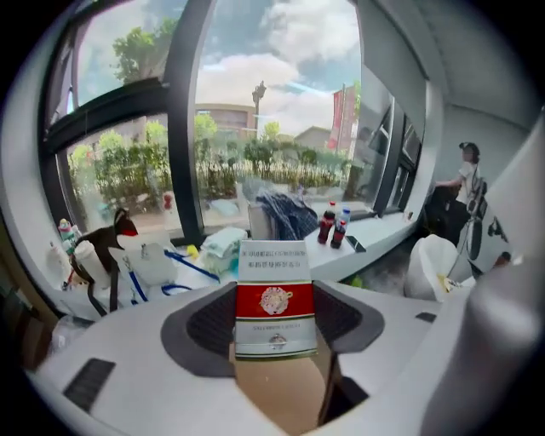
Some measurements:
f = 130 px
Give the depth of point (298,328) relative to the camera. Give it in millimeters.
74 millimeters
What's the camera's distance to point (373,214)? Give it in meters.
1.140 meters
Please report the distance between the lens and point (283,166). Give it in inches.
27.1 inches
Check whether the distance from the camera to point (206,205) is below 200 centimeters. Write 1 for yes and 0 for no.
1
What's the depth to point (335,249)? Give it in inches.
26.5 inches
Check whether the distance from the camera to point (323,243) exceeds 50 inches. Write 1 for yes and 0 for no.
0
